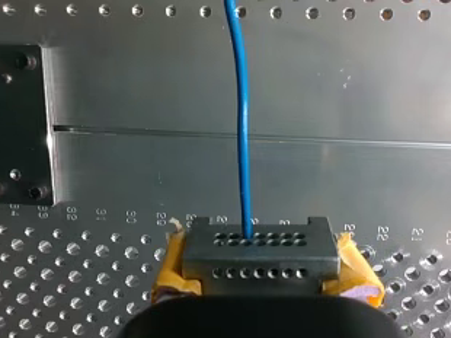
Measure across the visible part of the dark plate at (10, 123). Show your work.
Real size ≈ 9.9 cm
Edges: (4, 43), (20, 203)
Apparent size = sqrt((20 - 4)^2 + (203 - 43)^2) = 161 px
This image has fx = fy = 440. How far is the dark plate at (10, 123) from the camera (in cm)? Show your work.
Depth = focal length * real size / apparent size = 440 * 9.9 / 161 = 27.1 cm
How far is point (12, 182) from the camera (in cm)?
28.4
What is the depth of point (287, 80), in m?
0.254
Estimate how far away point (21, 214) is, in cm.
29.3
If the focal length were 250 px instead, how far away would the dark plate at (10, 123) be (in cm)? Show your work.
Depth = focal length * real size / apparent size = 250 * 9.9 / 161 = 15.4 cm
